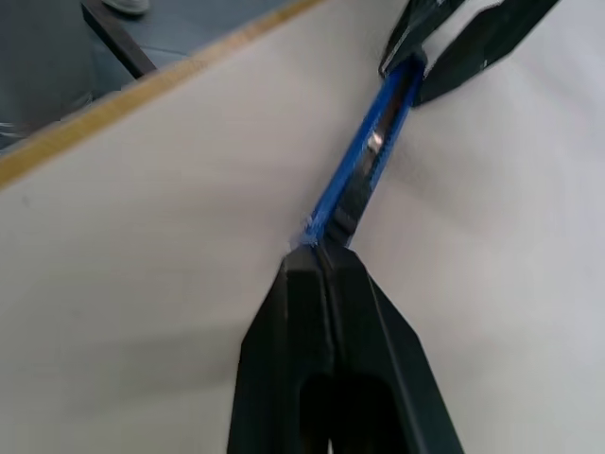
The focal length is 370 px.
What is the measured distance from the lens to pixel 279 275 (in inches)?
2.93

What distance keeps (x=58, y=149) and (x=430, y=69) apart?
0.12 m

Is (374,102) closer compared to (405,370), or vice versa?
(405,370)

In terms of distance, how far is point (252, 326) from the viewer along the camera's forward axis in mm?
67

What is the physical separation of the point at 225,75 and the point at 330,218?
0.05m

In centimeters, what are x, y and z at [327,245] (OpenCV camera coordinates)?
(0.7, 0.5, 8.5)

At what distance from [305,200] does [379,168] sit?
0.103 feet

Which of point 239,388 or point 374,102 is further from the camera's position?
point 374,102

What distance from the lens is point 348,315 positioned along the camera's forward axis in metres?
0.06

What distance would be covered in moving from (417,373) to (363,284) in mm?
18

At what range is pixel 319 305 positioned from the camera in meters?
0.07

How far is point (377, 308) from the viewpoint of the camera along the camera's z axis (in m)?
0.07

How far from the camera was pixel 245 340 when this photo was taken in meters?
0.07

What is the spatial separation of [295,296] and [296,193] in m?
0.05

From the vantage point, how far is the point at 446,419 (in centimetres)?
5.5

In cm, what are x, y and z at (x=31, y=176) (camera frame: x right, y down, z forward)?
(-6.0, -1.1, 8.4)

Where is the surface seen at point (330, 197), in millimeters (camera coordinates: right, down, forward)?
(10, -8, 111)

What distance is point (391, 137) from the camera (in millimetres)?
130

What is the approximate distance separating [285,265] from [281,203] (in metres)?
0.03

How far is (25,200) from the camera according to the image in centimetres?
8.3
